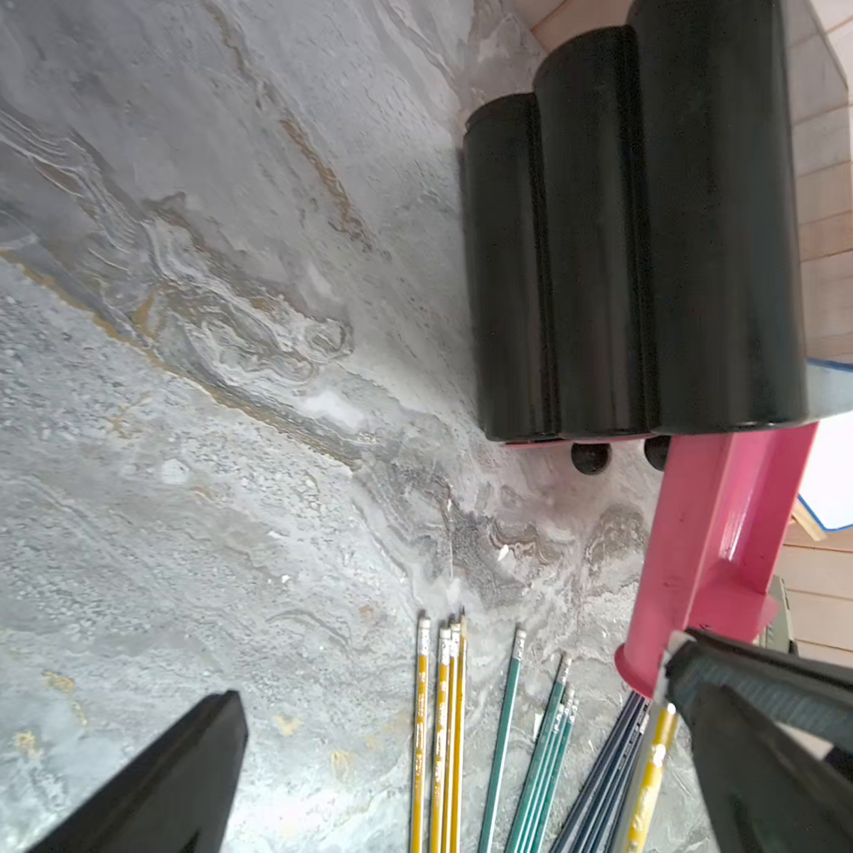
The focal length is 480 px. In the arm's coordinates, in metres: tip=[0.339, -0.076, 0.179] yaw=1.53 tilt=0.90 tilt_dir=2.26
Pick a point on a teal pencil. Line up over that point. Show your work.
Teal pencil: at (519, 635)
Going straight down, the gripper lands at: (216, 581)
Offset right in the image ≈ 0.202 m
Offset up in the image ≈ -0.063 m
Image right, in the arm's axes = (cos(yaw), sin(yaw)) = (cos(1.53), sin(1.53)) = (0.041, 0.999)
Image up, in the arm's axes = (-sin(yaw), cos(yaw)) = (-0.999, 0.041)
Move = offset right × image right + offset up × image up = 0.202 × (0.041, 0.999) + (-0.063) × (-0.999, 0.041) = (0.071, 0.199) m
Target = tip + move = (0.339, -0.076) + (0.071, 0.199) = (0.410, 0.123) m
Distance to move = √(0.071² + 0.199²) = 0.211 m
Lined up before the move (within 0.02 m)? 0.211 ≥ 0.02, so no
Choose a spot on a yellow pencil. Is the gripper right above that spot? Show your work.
Yellow pencil: at (425, 623)
Going straight down, the gripper lands at: (216, 581)
Offset right in the image ≈ 0.115 m
Offset up in the image ≈ -0.038 m
Image right, in the arm's axes = (cos(yaw), sin(yaw)) = (cos(1.53), sin(1.53)) = (0.041, 0.999)
Image up, in the arm's axes = (-sin(yaw), cos(yaw)) = (-0.999, 0.041)
Move = offset right × image right + offset up × image up = 0.115 × (0.041, 0.999) + (-0.038) × (-0.999, 0.041) = (0.043, 0.113) m
Target = tip + move = (0.339, -0.076) + (0.043, 0.113) = (0.382, 0.037) m
Distance to move = √(0.043² + 0.113²) = 0.121 m
Lined up (within 0.02 m)? 0.121 ≥ 0.02, so no
